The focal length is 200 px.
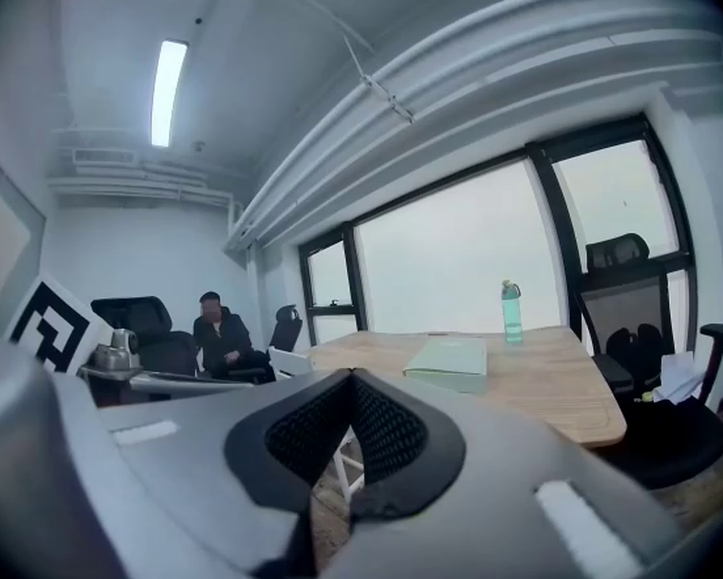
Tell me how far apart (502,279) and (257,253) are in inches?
117.95

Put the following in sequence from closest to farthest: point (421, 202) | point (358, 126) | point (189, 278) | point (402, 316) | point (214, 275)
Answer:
1. point (358, 126)
2. point (421, 202)
3. point (402, 316)
4. point (189, 278)
5. point (214, 275)

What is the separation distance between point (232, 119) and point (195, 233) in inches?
66.55

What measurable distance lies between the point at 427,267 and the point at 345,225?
37.34 inches

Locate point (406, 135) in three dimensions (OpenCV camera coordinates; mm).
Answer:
(303, -986, 1037)

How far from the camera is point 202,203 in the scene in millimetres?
2343

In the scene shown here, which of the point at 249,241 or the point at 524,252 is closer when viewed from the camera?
the point at 524,252

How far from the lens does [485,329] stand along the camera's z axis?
1.248 metres

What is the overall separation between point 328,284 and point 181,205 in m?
2.562

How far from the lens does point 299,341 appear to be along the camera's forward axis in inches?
94.30

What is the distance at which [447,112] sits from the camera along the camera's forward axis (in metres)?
0.834

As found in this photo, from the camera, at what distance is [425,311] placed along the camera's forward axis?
1553 mm

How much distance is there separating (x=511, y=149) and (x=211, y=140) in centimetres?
310.2

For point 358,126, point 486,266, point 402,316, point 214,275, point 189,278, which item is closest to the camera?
point 358,126

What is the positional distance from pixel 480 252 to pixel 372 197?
0.898m

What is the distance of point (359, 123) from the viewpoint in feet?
3.009

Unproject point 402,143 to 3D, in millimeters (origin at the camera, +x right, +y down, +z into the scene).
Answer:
(290, -981, 1110)

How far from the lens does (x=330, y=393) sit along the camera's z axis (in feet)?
0.290

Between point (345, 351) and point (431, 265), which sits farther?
point (431, 265)

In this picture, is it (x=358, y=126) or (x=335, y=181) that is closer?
(x=358, y=126)

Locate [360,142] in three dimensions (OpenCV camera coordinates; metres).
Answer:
(0.003, -0.938, 1.056)

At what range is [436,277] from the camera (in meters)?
1.454

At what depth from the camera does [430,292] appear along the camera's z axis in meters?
1.507
